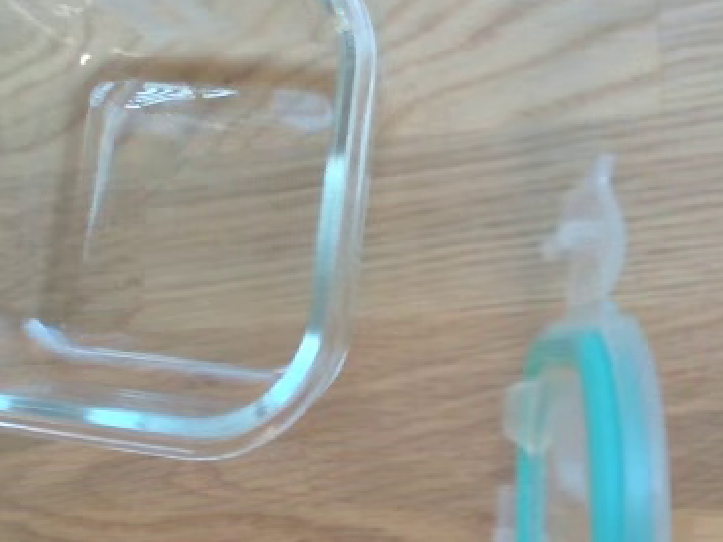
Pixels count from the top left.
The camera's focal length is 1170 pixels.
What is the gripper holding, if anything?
Nothing that can be seen.
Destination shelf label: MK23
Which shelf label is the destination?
The destination shelf label is MK23.
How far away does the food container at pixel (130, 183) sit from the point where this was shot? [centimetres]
35.0 cm
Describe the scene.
A clear, empty glass container with rounded corners sits on a wood-grain surface, partly out of frame on the left. On the right is a translucent plastic lid with a teal seal and clip-like flaps, also cut off by the edge of the photo. The image is somewhat blurry.
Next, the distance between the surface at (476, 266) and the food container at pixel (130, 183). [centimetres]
10.8 cm
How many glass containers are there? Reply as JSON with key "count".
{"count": 1}
